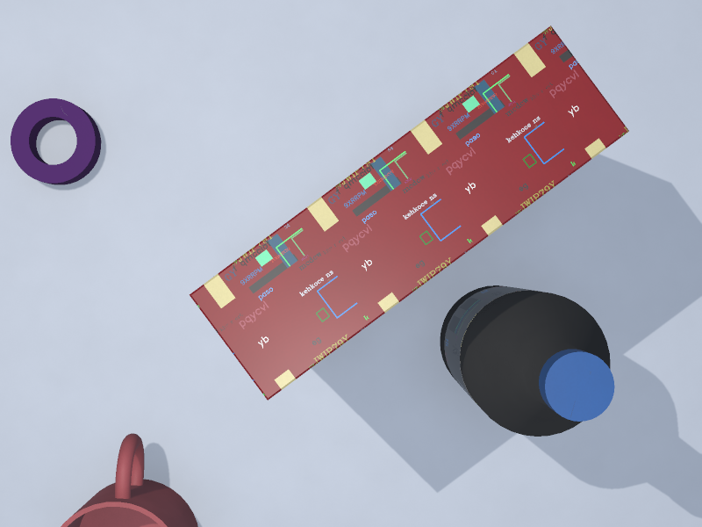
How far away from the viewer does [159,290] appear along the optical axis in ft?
2.690

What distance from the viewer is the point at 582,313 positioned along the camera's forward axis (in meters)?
0.627

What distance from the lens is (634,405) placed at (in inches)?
32.28

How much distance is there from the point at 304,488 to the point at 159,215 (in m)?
0.210

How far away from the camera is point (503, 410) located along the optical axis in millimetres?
616

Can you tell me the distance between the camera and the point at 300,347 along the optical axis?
53.8 centimetres

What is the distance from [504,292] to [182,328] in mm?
245

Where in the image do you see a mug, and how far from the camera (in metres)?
(133,497), 0.758 metres

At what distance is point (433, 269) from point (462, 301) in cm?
25.1

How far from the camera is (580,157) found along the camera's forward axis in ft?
1.766

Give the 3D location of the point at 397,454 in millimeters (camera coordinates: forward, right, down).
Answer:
(820, 31, 130)

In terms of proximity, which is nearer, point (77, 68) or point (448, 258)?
point (448, 258)

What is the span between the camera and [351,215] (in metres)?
0.538

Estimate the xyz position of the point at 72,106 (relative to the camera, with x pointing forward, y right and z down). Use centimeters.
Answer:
(80.1, -18.5, -10.4)

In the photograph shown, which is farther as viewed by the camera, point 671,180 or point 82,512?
point 671,180

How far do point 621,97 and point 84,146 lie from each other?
363 mm

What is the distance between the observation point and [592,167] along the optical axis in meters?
0.820

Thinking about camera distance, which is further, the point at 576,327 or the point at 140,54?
the point at 140,54

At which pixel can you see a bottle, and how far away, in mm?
[528,358], 575 mm
